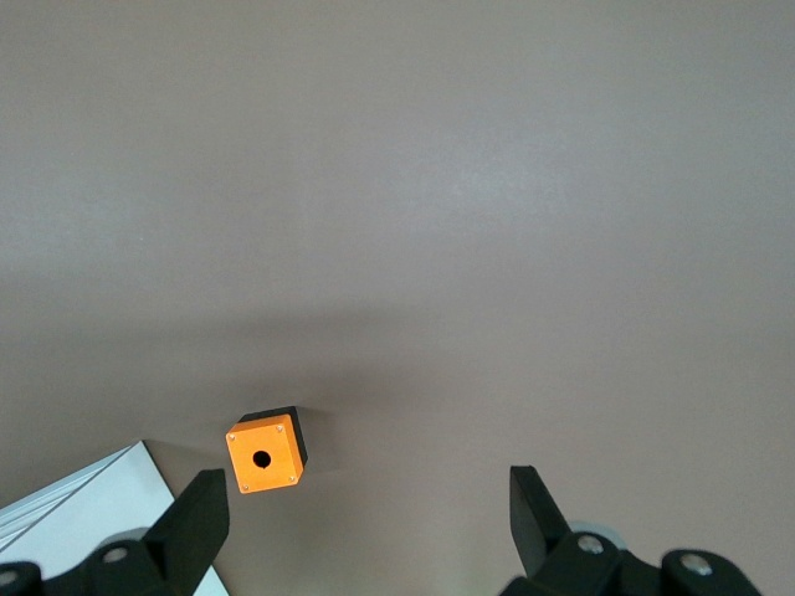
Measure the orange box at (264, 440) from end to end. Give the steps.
True size ≈ 9.5 cm
Endpoints: (259, 412), (274, 487)
Apparent size = √((274 − 259)² + (487 − 412)²) = 76 px
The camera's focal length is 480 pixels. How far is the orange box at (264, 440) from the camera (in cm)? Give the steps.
Distance from the camera = focal length × true size / apparent size = 480 × 9.5 / 76 = 60.0 cm
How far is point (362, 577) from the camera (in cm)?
65.6
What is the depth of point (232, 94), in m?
0.573
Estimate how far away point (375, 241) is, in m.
0.594
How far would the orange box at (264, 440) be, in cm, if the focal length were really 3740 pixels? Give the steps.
Distance from the camera = focal length × true size / apparent size = 3740 × 9.5 / 76 = 467.5 cm
